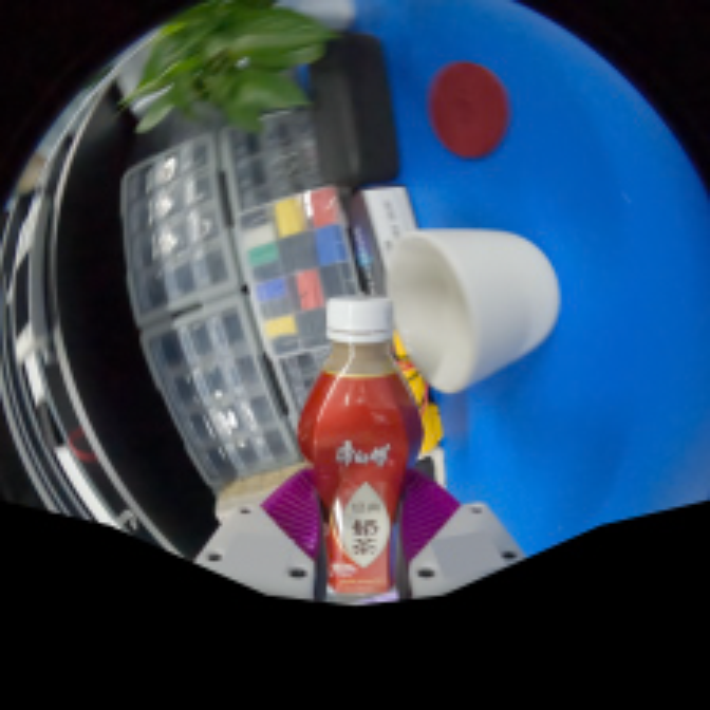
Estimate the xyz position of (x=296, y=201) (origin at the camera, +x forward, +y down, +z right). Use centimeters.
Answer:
(29.5, -18.5, -7.3)

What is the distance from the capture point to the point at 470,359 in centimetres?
12.0

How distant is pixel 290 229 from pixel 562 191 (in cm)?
28.9

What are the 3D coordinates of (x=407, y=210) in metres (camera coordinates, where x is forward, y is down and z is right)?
(0.263, -0.151, 0.053)

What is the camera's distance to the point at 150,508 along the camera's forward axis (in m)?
0.26

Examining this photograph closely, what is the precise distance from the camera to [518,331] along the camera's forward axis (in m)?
0.12

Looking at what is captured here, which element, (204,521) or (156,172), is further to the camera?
(204,521)

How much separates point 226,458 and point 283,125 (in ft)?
1.78

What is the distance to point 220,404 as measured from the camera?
0.37m

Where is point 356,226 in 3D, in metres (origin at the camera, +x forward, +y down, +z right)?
(0.294, -0.145, 0.000)

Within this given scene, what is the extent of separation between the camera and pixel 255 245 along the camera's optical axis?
0.31 m

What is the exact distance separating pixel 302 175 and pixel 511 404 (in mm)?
392

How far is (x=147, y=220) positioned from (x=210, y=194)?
0.11m

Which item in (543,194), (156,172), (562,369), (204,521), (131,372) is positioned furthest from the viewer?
(204,521)

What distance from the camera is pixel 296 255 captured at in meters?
0.31

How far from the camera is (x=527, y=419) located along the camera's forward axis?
194 millimetres

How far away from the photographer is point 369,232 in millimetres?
270

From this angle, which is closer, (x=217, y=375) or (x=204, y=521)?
(x=217, y=375)

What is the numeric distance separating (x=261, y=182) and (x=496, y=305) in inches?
14.58

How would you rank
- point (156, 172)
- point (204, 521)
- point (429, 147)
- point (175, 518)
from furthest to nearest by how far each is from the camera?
point (204, 521) > point (175, 518) > point (156, 172) > point (429, 147)

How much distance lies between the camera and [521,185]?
0.420 ft

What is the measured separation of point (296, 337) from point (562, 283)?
29.3 cm

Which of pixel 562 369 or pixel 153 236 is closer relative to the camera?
pixel 562 369
